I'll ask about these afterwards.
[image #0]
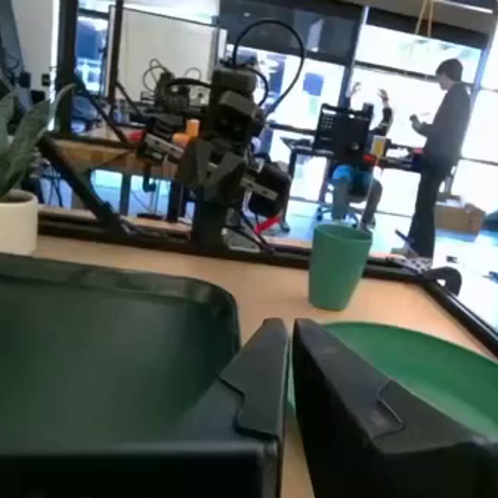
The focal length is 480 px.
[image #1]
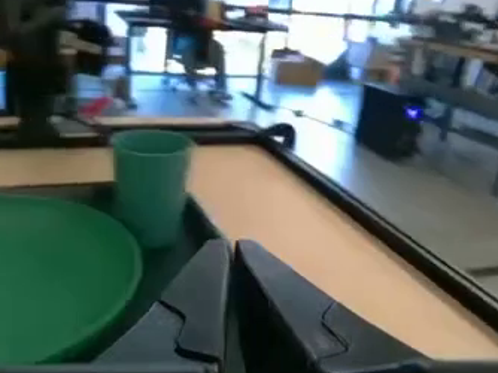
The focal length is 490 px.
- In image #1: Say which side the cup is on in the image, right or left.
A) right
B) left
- B) left
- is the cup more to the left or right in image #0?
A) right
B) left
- A) right
